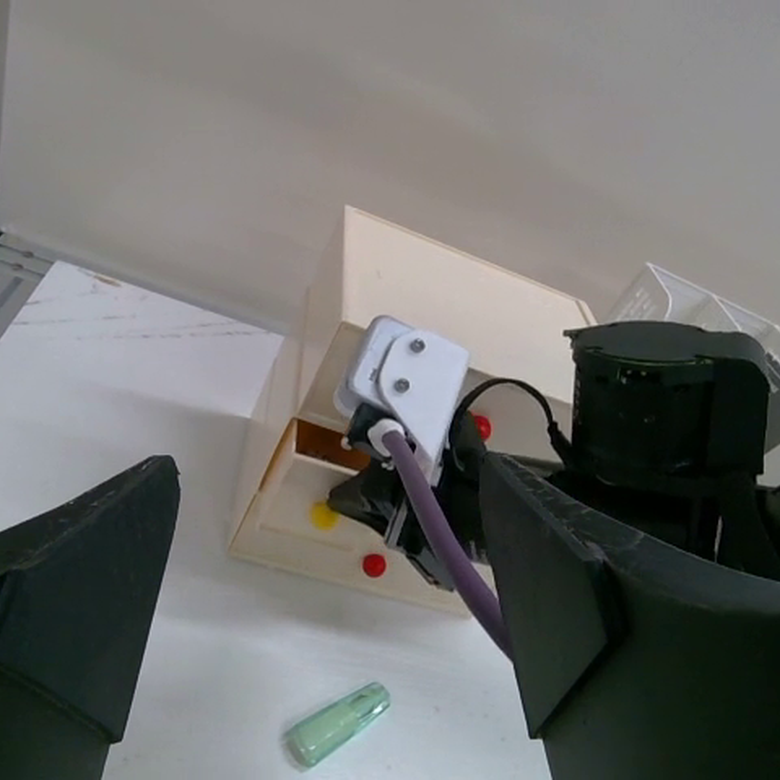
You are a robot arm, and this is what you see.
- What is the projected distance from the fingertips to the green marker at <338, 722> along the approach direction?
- 19 millimetres
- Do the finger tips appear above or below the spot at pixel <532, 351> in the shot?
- below
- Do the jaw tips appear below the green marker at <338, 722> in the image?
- no
